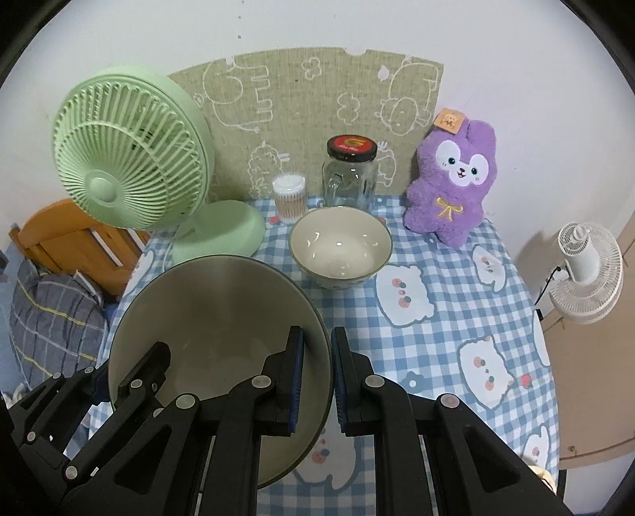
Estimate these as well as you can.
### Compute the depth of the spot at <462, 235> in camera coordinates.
about 35 cm

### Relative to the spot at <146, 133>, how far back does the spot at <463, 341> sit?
about 14 cm

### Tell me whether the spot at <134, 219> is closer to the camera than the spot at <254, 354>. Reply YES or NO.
NO

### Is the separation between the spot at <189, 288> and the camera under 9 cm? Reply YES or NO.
NO

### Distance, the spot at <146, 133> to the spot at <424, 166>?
about 37 cm

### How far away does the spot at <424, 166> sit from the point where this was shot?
about 33 cm

